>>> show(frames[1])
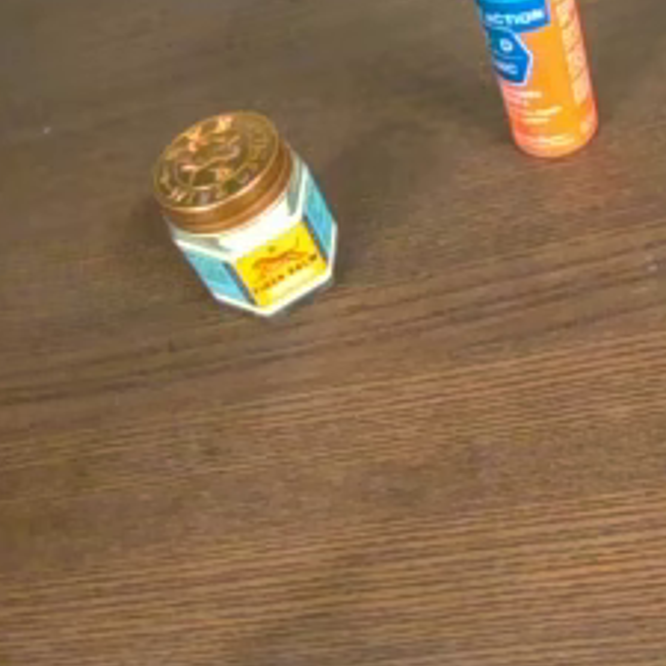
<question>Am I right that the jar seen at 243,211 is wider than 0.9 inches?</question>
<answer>Yes.</answer>
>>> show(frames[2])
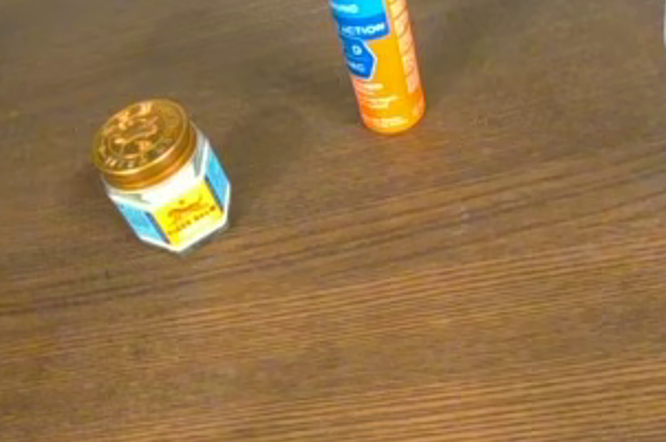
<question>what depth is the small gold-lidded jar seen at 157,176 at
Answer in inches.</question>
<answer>10.3 inches.</answer>
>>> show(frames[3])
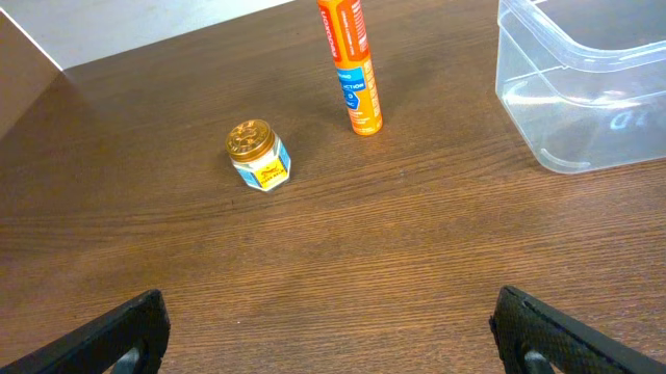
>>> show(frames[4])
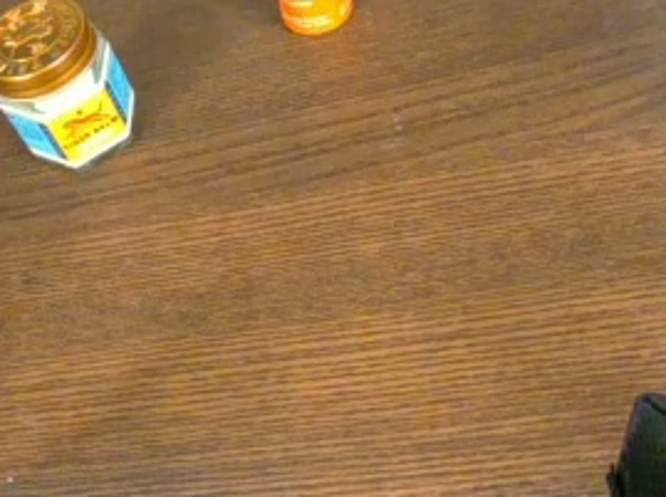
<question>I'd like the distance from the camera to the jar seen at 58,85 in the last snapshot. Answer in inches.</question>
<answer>10.4 inches.</answer>
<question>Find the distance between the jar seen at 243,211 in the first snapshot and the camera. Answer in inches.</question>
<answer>10.4 inches.</answer>
